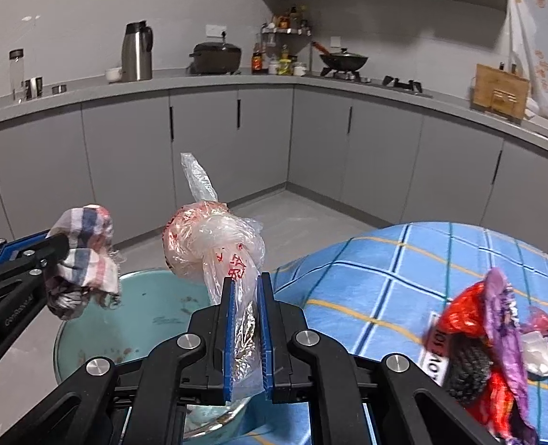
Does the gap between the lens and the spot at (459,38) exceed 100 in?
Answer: nope
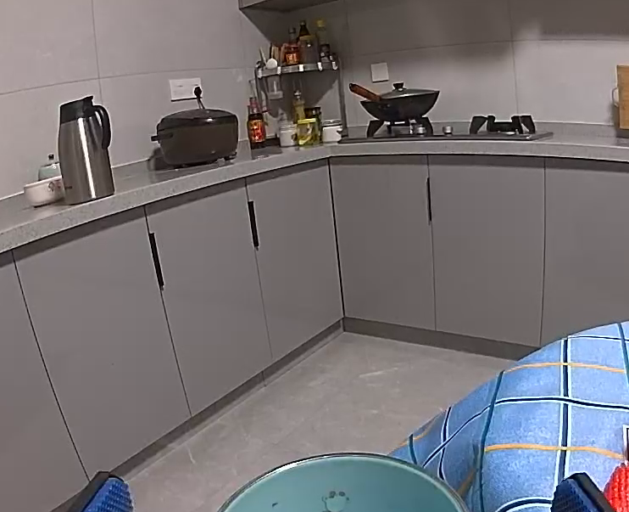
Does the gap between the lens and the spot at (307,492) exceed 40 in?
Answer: nope
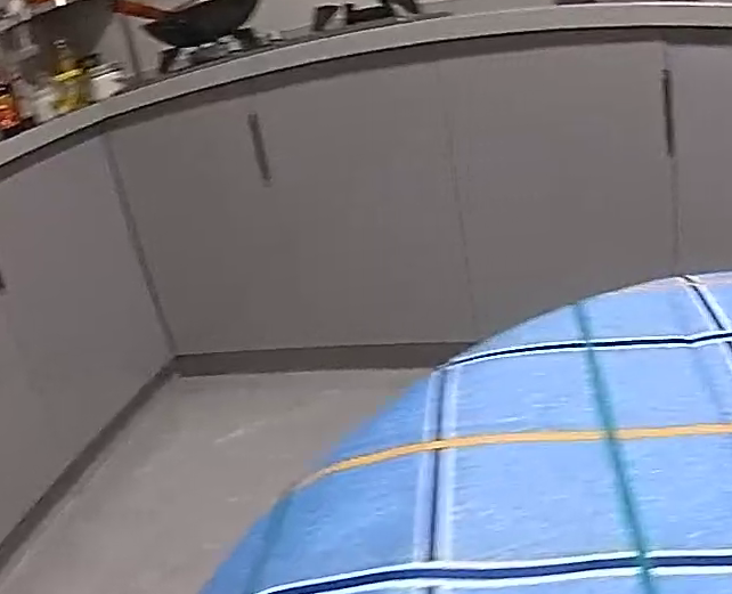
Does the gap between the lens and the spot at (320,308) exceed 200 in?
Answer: nope
